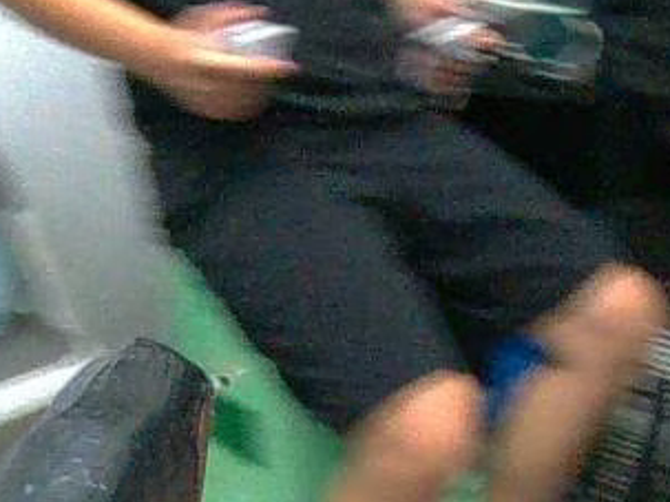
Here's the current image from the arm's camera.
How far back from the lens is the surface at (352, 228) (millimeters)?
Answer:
Approximately 892 mm.
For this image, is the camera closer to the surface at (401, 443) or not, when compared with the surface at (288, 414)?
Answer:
Yes.
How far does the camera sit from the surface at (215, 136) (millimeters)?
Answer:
Approximately 934 mm.
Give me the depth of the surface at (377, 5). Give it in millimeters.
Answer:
Approximately 989 mm.
